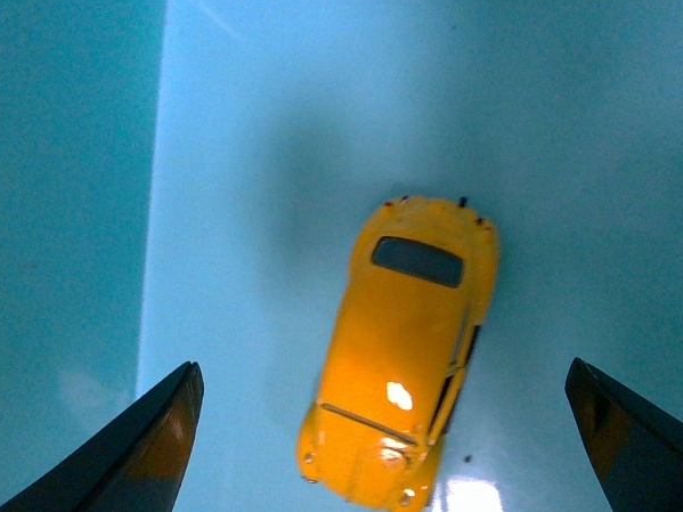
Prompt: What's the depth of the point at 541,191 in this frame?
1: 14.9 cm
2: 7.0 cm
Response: 1: 14.9 cm

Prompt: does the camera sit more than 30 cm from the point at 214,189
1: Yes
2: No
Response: 2: No

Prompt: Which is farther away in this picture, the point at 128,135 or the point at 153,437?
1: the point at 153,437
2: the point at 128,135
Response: 2: the point at 128,135

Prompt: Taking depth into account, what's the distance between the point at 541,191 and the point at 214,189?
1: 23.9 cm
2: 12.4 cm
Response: 2: 12.4 cm

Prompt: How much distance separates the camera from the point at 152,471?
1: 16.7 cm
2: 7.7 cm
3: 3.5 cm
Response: 2: 7.7 cm

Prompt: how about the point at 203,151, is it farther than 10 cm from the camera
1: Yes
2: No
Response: 1: Yes

